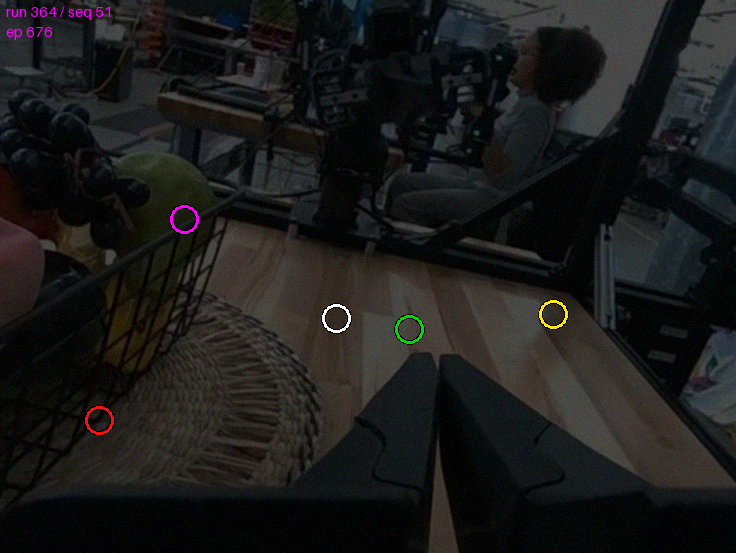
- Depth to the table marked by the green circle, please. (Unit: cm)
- 55.3 centimetres
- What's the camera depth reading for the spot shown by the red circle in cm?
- 32.8 centimetres
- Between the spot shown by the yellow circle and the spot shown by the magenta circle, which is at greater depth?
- The spot shown by the yellow circle
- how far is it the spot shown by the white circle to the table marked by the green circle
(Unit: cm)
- 7.7 centimetres
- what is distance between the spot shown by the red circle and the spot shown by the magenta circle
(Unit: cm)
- 13.0 centimetres
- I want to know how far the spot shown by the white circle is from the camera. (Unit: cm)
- 54.0 centimetres
